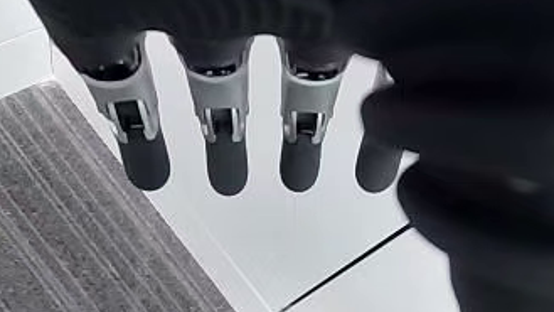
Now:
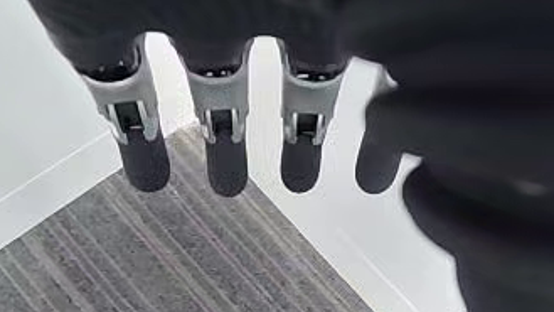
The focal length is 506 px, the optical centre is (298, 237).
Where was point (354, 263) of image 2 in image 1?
[206, 244]
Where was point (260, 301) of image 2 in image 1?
[104, 276]
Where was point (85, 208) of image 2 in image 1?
out of view
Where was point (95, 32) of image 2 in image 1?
on the gripper
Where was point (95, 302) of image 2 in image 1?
out of view
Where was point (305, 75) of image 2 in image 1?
on the gripper
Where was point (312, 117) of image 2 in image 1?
on the gripper
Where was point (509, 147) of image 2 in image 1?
on the gripper
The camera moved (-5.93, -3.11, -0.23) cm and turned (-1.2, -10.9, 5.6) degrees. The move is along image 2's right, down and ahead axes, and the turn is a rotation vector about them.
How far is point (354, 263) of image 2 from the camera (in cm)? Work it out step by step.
In image 1: (206, 244)
Lens distortion: small
With the camera's turn undone = (206, 244) rotated by (1.2, 10.9, -5.6) degrees = (304, 237)
Parallax in x = 304 − 354 = -50 px
Pixels from centre = 304 − 298 = 6 px
Depth = (focal length × move right − pixels from centre × move ahead) ÷ parallax = (506 × (-5.93) − 6 × (-0.23)) ÷ (-50) = (-3000.58 − (-1.38)) ÷ (-50) = -2999.2 ÷ (-50) = 60.0 cm
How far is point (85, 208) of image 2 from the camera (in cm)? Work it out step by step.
In image 1: out of view, so can't triangulate
Depth ≈ 65.6 cm
